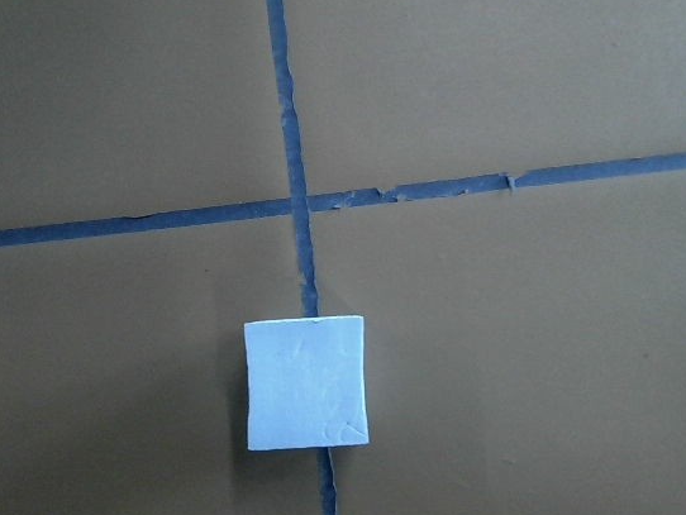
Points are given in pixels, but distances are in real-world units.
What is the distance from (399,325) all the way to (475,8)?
198 mm

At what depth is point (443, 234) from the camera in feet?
1.146

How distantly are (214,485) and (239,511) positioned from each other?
0.070 feet

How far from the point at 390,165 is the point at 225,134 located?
100 mm

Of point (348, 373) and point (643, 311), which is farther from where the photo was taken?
point (643, 311)

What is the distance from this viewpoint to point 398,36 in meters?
0.357

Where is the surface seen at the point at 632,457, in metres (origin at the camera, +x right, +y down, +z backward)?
(0.169, 0.117, -0.341)

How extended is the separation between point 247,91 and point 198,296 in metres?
0.127

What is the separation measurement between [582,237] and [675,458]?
0.140m

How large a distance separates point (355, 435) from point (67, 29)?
0.294 metres

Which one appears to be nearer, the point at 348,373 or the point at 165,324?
the point at 348,373

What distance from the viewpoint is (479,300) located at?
34.7 centimetres

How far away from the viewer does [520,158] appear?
0.353 m

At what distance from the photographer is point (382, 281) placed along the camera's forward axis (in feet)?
1.138

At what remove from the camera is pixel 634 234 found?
0.350 meters

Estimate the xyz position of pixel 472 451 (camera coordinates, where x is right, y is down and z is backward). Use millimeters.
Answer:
(76, 113, -340)

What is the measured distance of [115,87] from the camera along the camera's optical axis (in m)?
0.353

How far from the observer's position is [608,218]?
0.351 metres

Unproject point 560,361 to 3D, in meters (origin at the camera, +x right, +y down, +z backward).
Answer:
(0.128, 0.061, -0.344)

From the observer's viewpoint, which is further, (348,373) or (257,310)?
(257,310)

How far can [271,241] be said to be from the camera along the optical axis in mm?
348
